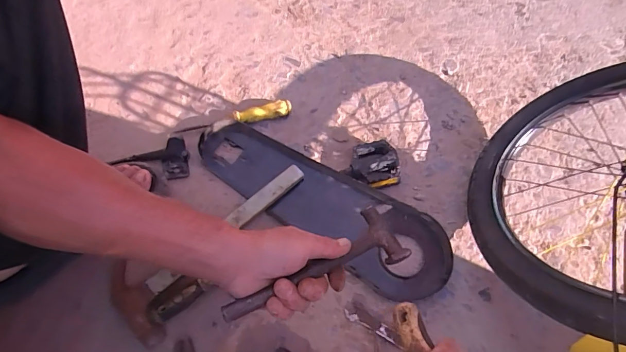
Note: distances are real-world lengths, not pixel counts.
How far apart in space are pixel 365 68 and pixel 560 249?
0.47 m

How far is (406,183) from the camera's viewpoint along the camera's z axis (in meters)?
0.65

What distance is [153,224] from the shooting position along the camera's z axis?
0.35m

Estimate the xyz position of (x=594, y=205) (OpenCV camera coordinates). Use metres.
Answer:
(0.479, 0.050, 0.644)

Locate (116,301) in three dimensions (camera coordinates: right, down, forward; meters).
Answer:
(-0.270, 0.172, 0.519)

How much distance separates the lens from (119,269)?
526 mm

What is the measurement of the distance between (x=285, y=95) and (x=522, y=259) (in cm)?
47.1

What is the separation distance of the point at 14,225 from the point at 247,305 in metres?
0.22

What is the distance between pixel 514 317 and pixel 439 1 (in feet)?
2.18

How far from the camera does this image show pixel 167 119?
2.190 ft

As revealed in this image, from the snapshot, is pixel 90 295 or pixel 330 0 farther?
pixel 330 0

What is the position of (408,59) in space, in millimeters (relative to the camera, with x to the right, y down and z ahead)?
(195, -238, 774)

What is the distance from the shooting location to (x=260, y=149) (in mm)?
652

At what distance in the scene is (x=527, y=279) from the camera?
0.48 m

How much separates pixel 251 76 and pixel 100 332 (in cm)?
49.0

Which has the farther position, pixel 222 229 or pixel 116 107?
pixel 116 107

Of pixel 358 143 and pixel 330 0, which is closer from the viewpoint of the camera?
pixel 358 143

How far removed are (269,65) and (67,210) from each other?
504mm

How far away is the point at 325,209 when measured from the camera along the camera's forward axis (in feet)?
2.07

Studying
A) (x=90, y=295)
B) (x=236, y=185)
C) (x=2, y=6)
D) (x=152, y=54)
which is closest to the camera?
(x=2, y=6)

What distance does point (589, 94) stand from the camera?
0.59 meters

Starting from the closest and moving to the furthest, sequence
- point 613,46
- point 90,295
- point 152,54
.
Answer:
point 90,295
point 152,54
point 613,46

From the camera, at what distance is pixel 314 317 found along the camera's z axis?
1.793ft
